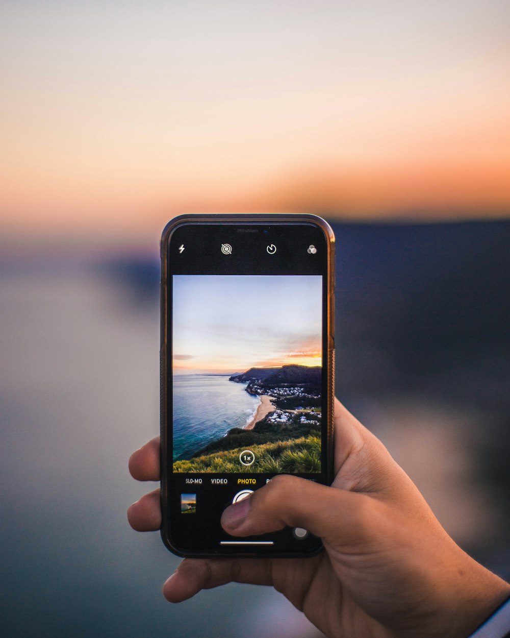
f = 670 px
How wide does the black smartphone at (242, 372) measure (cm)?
That'd be about 7.4 centimeters.

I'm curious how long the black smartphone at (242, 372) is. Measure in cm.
14.5 centimeters.

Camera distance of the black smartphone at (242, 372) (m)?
It's about 0.282 meters away.

